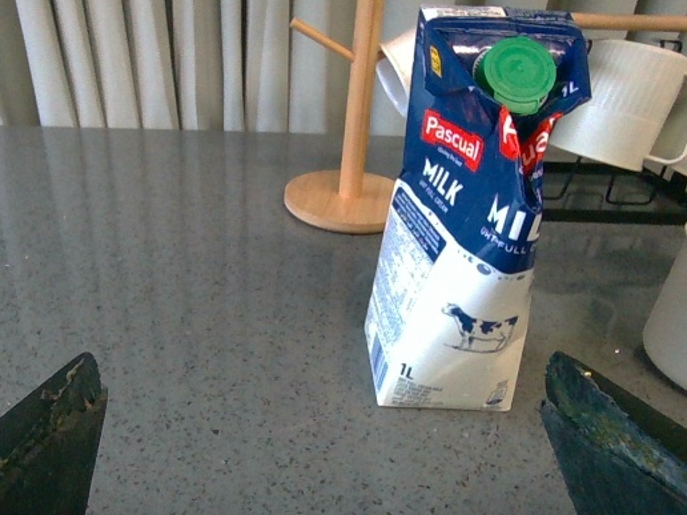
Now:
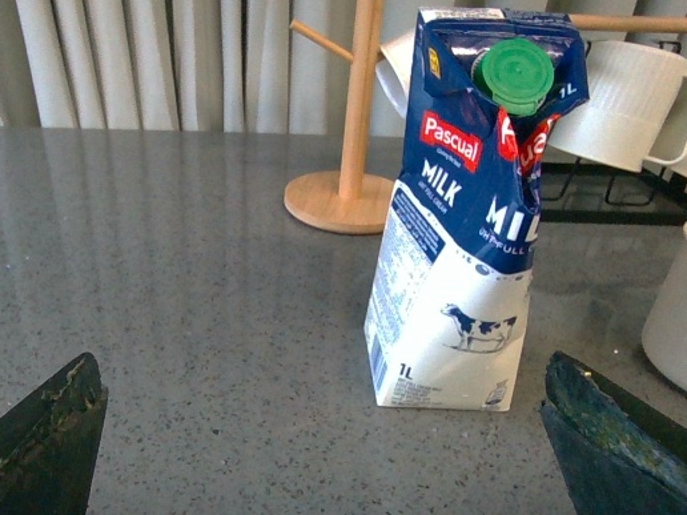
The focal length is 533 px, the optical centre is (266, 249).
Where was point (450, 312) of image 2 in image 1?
[451, 311]
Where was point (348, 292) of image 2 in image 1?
[348, 291]
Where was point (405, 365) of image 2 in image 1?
[406, 365]
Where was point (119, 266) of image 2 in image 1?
[118, 266]
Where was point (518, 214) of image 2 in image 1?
[520, 214]
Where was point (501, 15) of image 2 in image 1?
[502, 13]
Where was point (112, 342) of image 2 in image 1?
[112, 342]
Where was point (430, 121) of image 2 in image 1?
[431, 120]
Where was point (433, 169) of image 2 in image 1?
[434, 168]
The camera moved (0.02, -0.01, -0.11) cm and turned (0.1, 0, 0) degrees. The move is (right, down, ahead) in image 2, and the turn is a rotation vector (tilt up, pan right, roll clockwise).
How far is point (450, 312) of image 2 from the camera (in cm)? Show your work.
In image 1: (451, 311)
Lens distortion: small
With the camera's turn undone = (451, 311) rotated by (-0.1, 0, 0) degrees = (451, 312)
Shift in x = 451 - 450 = 1 px, too small to triangulate
Depth by eye ≈ 24.7 cm
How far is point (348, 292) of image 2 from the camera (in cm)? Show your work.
In image 1: (348, 291)
Lens distortion: small
With the camera's turn undone = (348, 291) rotated by (-0.1, 0, 0) degrees = (348, 292)
Shift in x = 348 - 348 = 0 px, too small to triangulate
Depth by eye ≈ 40.1 cm
